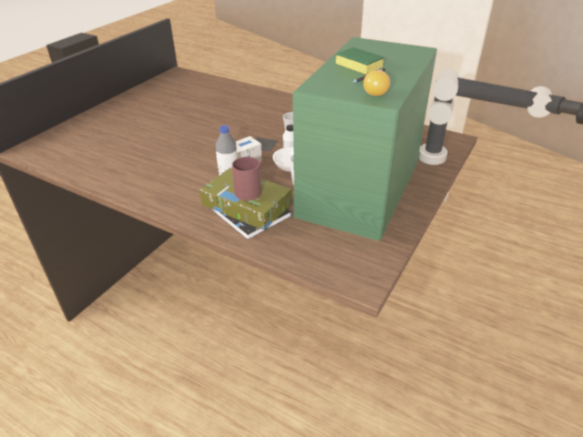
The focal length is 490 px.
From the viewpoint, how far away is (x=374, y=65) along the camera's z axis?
1.302 meters

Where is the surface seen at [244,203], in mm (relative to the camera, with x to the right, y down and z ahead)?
(-135, -43, 1393)

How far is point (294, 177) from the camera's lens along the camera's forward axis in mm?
1368

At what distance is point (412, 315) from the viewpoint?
2.342 metres

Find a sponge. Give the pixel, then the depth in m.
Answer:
[359,60], 1.295 m

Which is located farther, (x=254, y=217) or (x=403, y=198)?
(x=403, y=198)

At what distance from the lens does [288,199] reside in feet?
4.770

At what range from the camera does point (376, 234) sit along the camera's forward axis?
4.464 feet

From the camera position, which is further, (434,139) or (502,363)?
(502,363)

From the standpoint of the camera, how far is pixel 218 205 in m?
1.441

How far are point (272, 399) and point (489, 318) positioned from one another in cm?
110.7

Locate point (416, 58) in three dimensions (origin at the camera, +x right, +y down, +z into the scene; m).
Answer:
(0.356, -0.455, 1.381)

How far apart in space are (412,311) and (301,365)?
24.48 inches

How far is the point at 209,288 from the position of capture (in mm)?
2497

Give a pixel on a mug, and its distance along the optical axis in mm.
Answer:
(247,180), 1360 mm

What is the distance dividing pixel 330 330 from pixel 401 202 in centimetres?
96.9

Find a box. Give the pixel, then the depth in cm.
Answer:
(244, 209), 138.5 cm

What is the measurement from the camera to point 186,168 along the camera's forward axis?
1.678 m

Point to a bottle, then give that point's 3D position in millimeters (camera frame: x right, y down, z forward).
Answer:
(225, 149), at (-207, -215, 1520)

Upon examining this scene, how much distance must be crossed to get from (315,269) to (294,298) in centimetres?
118.3

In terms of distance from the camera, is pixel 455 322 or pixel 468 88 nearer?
pixel 468 88
